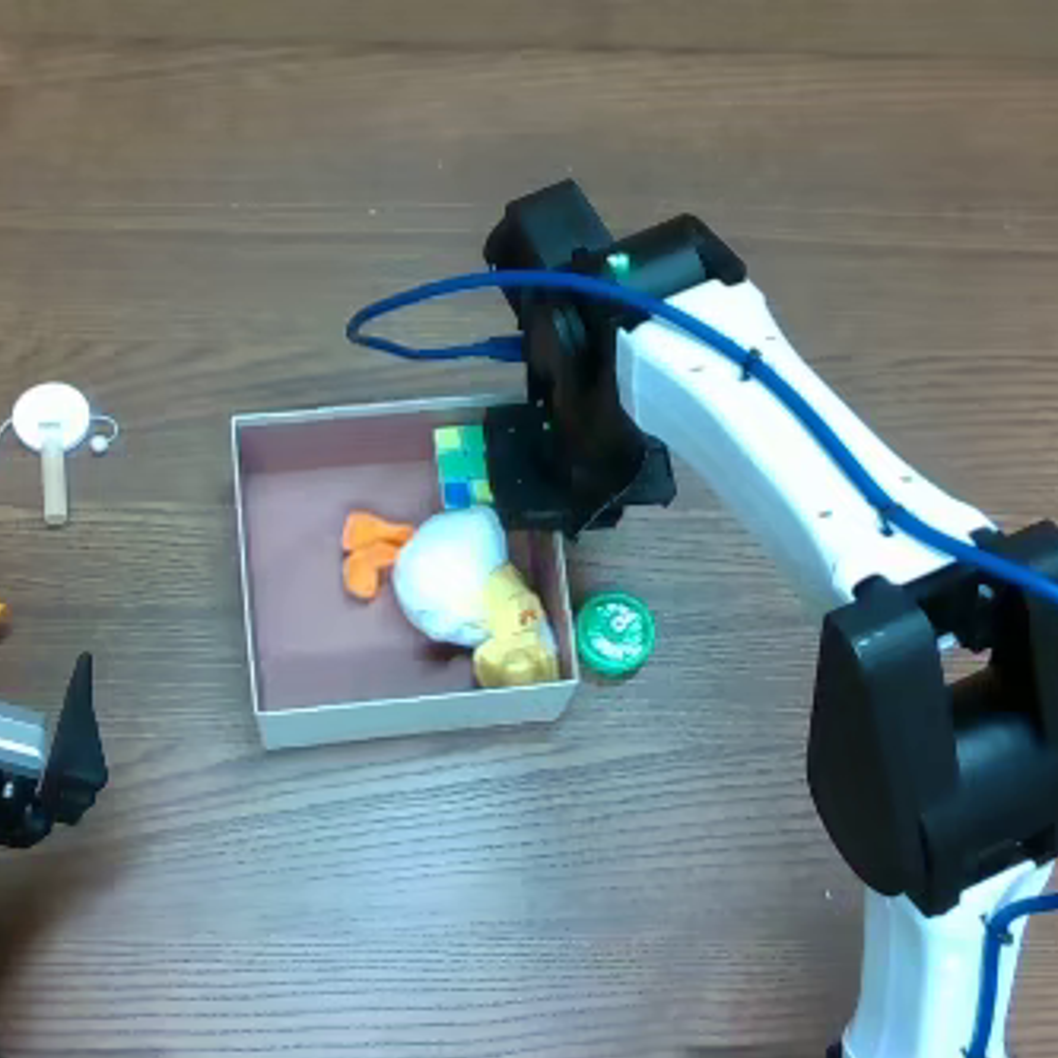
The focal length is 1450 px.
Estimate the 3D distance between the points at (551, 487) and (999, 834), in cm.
33.5
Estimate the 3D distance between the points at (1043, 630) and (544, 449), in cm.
32.4
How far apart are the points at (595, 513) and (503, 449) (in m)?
0.065
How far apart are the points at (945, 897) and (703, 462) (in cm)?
19.6
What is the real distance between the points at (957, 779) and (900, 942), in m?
0.121
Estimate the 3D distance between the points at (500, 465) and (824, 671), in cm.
31.4
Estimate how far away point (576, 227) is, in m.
0.713
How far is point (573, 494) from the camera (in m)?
0.790
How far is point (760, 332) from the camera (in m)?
0.600
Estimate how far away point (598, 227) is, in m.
0.713
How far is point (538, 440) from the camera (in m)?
0.781
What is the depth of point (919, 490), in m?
0.531
